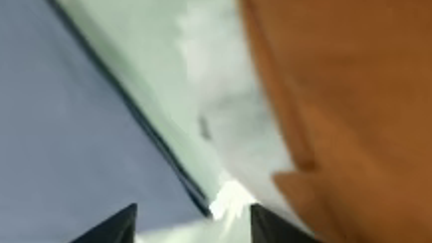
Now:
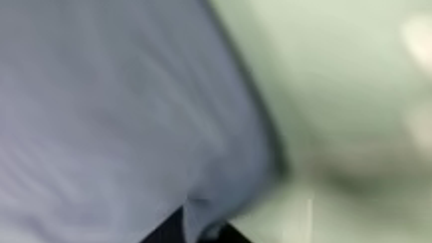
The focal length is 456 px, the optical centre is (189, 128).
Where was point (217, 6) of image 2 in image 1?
[142, 113]
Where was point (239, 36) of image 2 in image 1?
[157, 129]
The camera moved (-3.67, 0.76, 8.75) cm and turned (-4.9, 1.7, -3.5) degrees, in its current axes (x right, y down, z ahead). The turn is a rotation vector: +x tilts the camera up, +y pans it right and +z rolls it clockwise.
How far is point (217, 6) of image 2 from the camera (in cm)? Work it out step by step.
In image 1: (142, 113)
Lens distortion: small
Without the rotation = (142, 113) rotated by (4.9, -1.7, 3.5) degrees = (130, 70)
Shift in x = 130 - 217 = -87 px
Pixels from centre = 130 - 189 = -59 px
Depth = (focal length · move right - pixels from centre · move ahead) / shift = (456 · (-3.67) - (-59) · 8.75) / (-87) = (-1673.52 - (-516.25)) / (-87) = -1157.27 / (-87) = 13.3 cm
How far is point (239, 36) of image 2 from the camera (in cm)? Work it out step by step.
In image 1: (157, 129)
Lens distortion: small
Without the rotation = (157, 129) rotated by (4.9, -1.7, 3.5) degrees = (144, 88)
Shift in x = 144 - 239 = -95 px
Pixels from centre = 144 - 189 = -45 px
Depth = (focal length · move right - pixels from centre · move ahead) / shift = (456 · (-3.67) - (-45) · 8.75) / (-95) = (-1673.52 - (-393.75)) / (-95) = -1279.77 / (-95) = 13.5 cm
